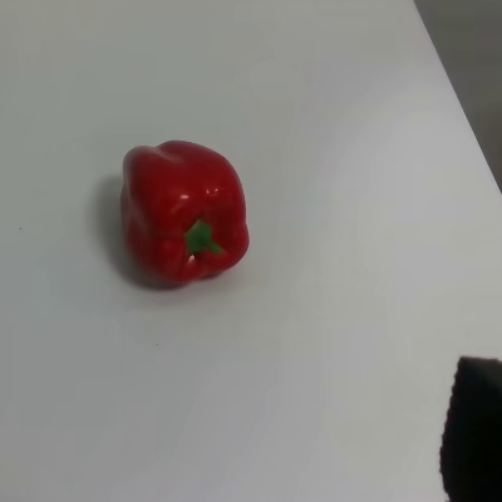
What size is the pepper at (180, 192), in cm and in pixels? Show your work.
Actual size ~ 8.9 cm
Opposite edges: (175, 140), (191, 280)
Apparent size = sqrt((191 - 175)**2 + (280 - 140)**2) = 141 px
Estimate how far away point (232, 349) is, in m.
0.428
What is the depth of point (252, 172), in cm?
51.7
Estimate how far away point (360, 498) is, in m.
0.375
